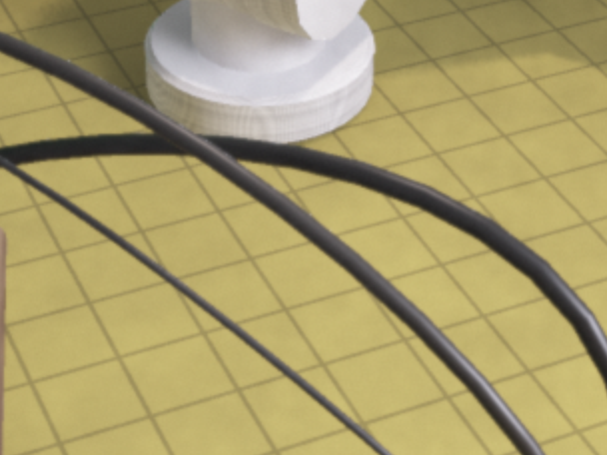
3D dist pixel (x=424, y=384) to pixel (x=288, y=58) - 25.0 cm.
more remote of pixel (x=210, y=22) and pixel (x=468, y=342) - Pixel (x=210, y=22).
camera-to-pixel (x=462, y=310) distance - 85.5 cm.
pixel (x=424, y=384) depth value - 81.0 cm.
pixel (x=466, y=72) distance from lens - 103.8 cm.
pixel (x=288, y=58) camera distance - 96.9 cm.
